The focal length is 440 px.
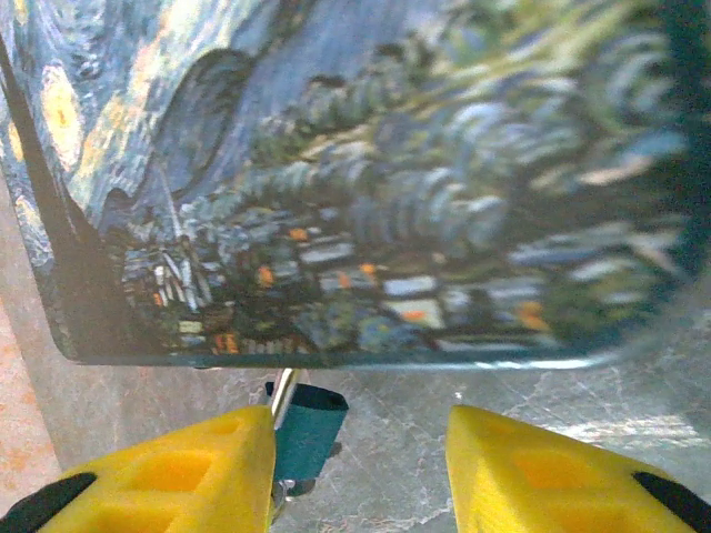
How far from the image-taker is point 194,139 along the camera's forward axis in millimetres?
74

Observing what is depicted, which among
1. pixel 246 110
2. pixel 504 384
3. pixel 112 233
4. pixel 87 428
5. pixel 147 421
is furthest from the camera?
pixel 87 428

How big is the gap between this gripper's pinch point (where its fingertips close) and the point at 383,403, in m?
0.066

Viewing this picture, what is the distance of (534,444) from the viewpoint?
7.2 centimetres

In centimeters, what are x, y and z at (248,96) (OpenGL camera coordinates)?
(-1.7, 2.5, -6.6)

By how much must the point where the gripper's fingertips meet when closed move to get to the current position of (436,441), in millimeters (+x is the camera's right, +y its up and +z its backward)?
(25, -25, -52)

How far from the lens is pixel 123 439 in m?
0.341

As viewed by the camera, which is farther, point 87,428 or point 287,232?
point 87,428

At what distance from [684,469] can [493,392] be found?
0.047 m

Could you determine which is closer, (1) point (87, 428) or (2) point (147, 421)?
(2) point (147, 421)

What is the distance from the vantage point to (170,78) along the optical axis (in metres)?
0.074

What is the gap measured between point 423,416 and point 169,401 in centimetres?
19.3

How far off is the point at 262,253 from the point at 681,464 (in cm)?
10.7

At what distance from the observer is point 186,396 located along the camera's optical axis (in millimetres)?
256

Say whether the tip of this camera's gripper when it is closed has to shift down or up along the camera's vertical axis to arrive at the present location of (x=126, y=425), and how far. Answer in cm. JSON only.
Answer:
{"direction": "down", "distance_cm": 9.1}

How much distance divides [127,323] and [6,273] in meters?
0.510

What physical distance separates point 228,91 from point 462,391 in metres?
0.108

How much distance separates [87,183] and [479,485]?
101 millimetres

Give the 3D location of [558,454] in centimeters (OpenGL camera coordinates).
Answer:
(3.2, -3.1, -7.1)

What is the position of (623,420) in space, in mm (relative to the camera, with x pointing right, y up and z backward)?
(65, -39, -107)

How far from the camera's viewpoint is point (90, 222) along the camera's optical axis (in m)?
0.099

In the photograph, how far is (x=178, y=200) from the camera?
0.263ft

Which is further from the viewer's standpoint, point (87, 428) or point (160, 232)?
point (87, 428)

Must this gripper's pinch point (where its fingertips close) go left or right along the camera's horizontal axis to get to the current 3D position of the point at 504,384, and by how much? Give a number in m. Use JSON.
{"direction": "right", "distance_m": 0.042}

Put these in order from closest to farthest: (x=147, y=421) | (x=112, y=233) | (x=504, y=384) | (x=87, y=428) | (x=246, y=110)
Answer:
(x=246, y=110)
(x=112, y=233)
(x=504, y=384)
(x=147, y=421)
(x=87, y=428)

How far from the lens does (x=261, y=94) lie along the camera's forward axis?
65 mm

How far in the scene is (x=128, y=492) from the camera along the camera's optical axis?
2.36 inches
